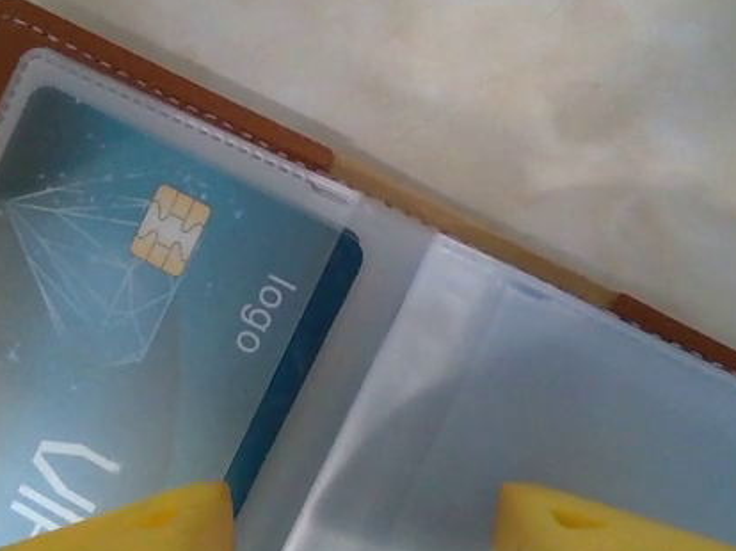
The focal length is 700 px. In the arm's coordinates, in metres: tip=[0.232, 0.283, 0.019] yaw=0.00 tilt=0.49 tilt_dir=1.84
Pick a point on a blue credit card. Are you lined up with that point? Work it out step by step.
Blue credit card: at (125, 326)
Going straight down, the gripper lands at: (369, 509)
Gap right in the image ≈ -0.035 m
Gap up in the image ≈ 0.025 m
Image right, in the arm's axes = (cos(yaw), sin(yaw)) = (cos(0.00), sin(0.00)) = (1.000, 0.000)
Image up, in the arm's axes = (-sin(yaw), cos(yaw)) = (0.000, 1.000)
Move = gap right × image right + gap up × image up = -0.035 × (1.000, 0.000) + 0.025 × (0.000, 1.000) = (-0.035, 0.025) m
Target = tip + move = (0.232, 0.283) + (-0.035, 0.025) = (0.197, 0.308) m
Distance to move = √((-0.035)² + 0.025²) = 0.043 m
Lined up (within 0.02 m)? 0.043 ≥ 0.02, so no
